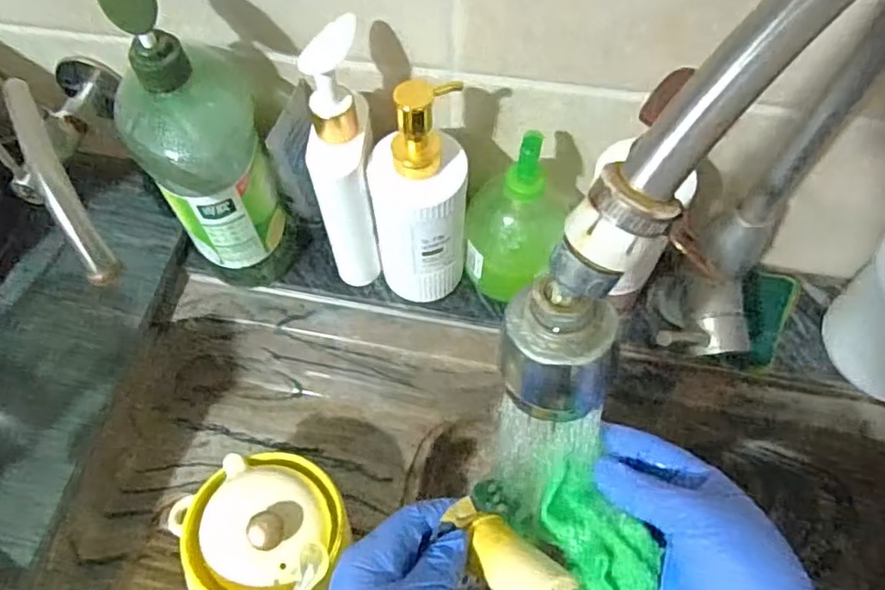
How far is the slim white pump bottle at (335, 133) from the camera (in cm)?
50.8
